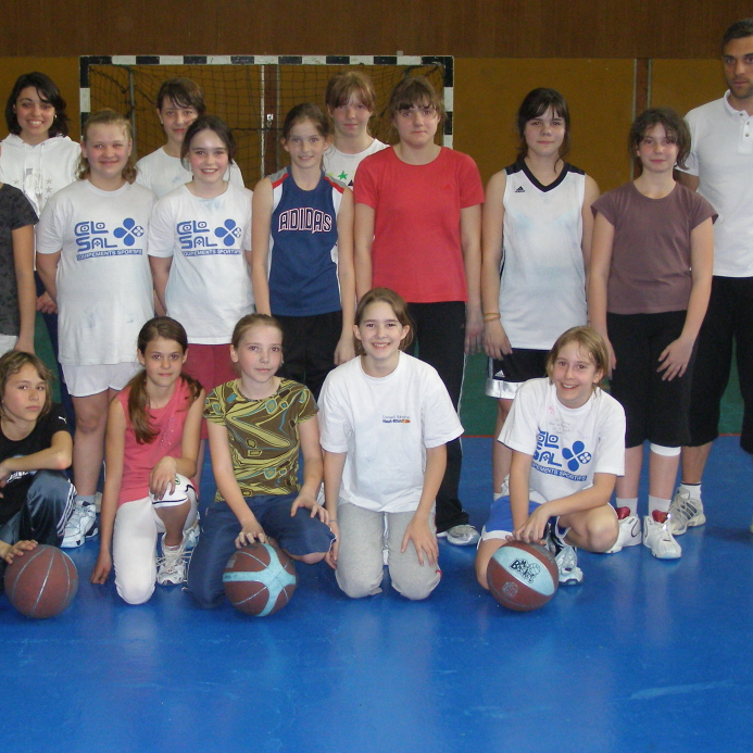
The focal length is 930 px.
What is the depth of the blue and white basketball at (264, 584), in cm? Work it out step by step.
Endpoints: (222, 579), (297, 579)
Actual span ≈ 26.5 cm
Apparent span = 297 - 222 = 75 px
Depth = focal length * actual span / apparent span = 930 * 26.5 / 75 = 328.6 cm
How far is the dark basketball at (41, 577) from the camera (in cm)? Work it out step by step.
Endpoints: (4, 581), (78, 581)
Actual span ≈ 26.2 cm
Apparent span = 78 - 4 = 74 px
Depth = focal length * actual span / apparent span = 930 * 26.2 / 74 = 329.3 cm
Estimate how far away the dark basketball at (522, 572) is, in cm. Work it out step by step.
Endpoints: (486, 576), (558, 576)
Actual span ≈ 25.7 cm
Apparent span = 558 - 486 = 72 px
Depth = focal length * actual span / apparent span = 930 * 25.7 / 72 = 332.0 cm
